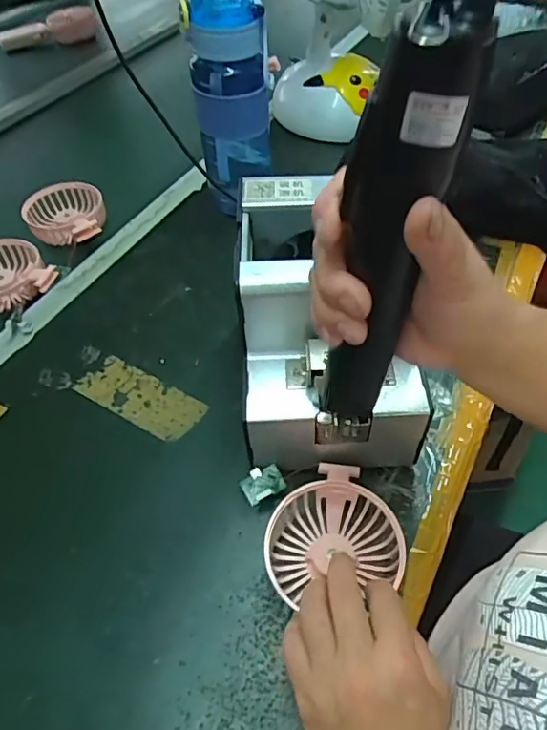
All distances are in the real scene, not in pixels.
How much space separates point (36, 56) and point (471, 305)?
110.4 cm

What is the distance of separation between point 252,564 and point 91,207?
47.0 centimetres

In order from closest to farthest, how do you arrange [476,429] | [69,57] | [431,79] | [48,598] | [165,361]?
1. [431,79]
2. [48,598]
3. [476,429]
4. [165,361]
5. [69,57]

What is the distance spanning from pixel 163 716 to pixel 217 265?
1.250 feet

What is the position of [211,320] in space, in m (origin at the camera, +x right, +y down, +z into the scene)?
(-0.057, -0.042, 0.499)

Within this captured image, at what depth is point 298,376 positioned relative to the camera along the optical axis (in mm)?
361

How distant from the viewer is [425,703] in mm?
266

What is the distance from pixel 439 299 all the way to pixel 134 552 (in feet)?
0.900

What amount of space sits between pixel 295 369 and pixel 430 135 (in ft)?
0.671

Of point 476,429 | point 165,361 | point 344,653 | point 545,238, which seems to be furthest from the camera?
point 545,238

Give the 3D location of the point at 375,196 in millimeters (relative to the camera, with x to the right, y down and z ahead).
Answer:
(46, -76, 234)

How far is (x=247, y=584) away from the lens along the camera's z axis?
0.362 meters

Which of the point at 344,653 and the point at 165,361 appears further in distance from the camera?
the point at 165,361

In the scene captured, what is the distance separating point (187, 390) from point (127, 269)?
0.573 ft

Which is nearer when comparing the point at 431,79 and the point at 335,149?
the point at 431,79

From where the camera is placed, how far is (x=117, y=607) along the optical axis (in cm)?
35.7

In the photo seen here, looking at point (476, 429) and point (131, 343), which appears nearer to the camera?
point (476, 429)

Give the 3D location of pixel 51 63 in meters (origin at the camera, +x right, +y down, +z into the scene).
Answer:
(-0.422, -0.575, 1.027)

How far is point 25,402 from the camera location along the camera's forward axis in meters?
0.460

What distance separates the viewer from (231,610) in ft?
1.161

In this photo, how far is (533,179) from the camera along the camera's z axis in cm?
52.4

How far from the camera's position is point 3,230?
860 mm

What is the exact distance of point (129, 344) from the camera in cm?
49.2
